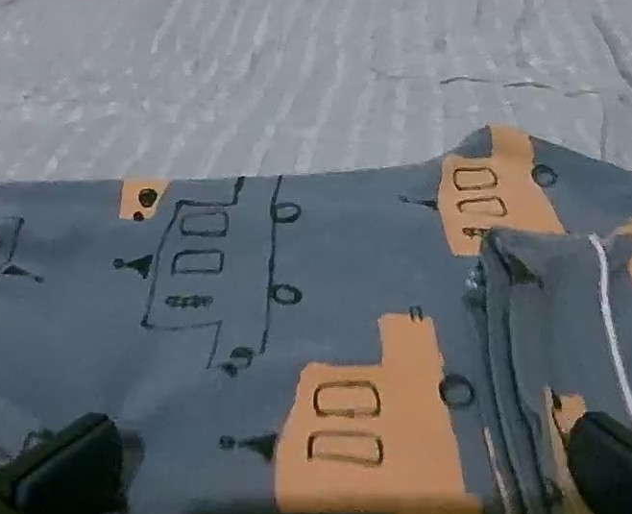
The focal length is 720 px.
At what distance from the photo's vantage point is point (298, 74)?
0.399 meters

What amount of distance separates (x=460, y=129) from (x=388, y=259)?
0.434 ft

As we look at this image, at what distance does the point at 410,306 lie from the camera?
8.13 inches

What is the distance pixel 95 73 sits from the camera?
0.414 meters

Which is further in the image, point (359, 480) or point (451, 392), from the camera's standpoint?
point (451, 392)

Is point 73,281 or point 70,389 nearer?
point 70,389

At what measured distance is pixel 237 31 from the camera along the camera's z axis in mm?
467

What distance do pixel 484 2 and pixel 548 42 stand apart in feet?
0.302

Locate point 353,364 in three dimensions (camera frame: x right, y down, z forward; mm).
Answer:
(10, 28, 186)

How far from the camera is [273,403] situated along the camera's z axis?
0.572 ft

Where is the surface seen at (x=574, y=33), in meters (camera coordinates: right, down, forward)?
(0.178, -0.155, 0.455)

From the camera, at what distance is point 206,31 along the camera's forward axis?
467mm

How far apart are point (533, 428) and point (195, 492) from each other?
8.0 cm

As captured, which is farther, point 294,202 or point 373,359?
point 294,202

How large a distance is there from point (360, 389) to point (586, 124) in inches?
8.97

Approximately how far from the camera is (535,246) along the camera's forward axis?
21.2cm

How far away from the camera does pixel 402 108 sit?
1.167 feet
